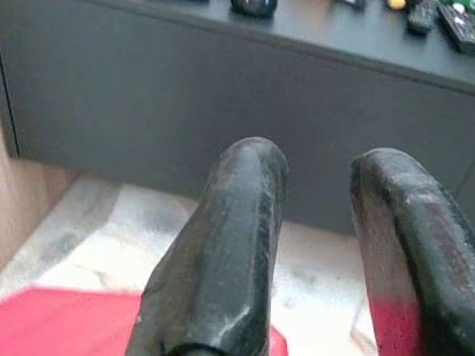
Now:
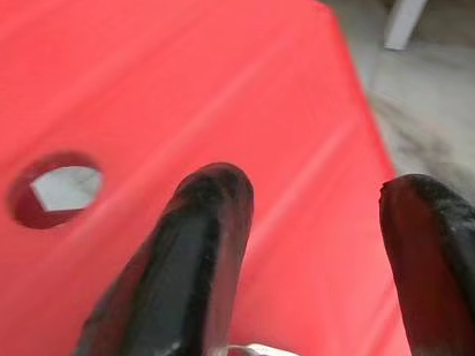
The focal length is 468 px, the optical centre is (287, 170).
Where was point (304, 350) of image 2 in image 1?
out of view
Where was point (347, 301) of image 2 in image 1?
out of view
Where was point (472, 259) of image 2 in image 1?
on the gripper
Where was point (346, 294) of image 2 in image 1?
out of view
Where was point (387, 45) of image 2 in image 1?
hidden
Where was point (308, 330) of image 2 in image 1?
out of view
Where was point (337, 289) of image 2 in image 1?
out of view
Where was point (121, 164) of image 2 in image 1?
out of view
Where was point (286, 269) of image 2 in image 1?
out of view
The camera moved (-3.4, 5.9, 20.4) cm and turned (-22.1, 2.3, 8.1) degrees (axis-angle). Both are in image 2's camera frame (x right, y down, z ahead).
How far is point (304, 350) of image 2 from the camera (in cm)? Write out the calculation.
In image 1: out of view, so can't triangulate
Depth by eye ≈ 14.6 cm
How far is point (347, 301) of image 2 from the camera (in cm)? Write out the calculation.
In image 1: out of view, so can't triangulate
Depth by eye ≈ 15.8 cm
